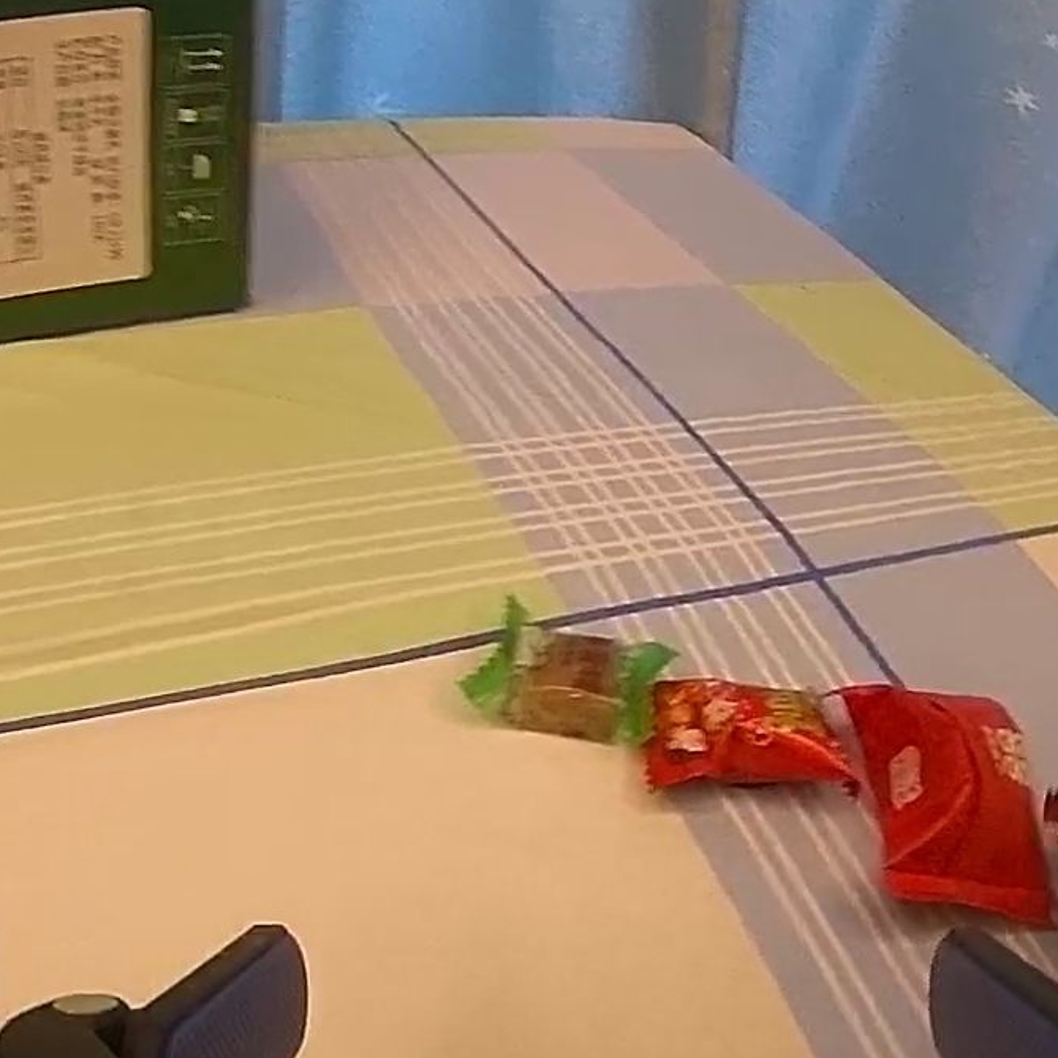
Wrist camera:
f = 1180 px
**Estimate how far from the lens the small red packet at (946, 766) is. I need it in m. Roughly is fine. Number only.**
0.25

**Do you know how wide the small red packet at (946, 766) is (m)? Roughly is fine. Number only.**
0.03

